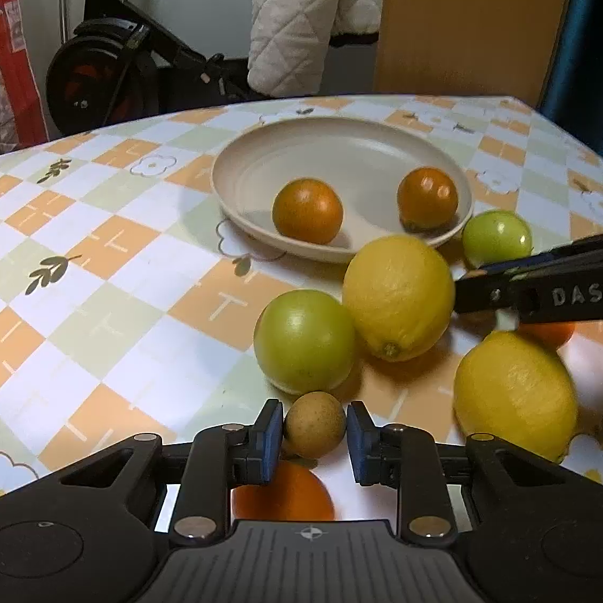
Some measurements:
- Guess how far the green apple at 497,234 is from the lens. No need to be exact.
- 225 mm.
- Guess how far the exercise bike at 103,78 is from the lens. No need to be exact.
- 938 mm.
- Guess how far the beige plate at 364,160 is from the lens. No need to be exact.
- 332 mm.
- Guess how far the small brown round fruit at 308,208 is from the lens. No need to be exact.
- 229 mm.
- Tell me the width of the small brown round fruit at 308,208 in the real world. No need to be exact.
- 43 mm.
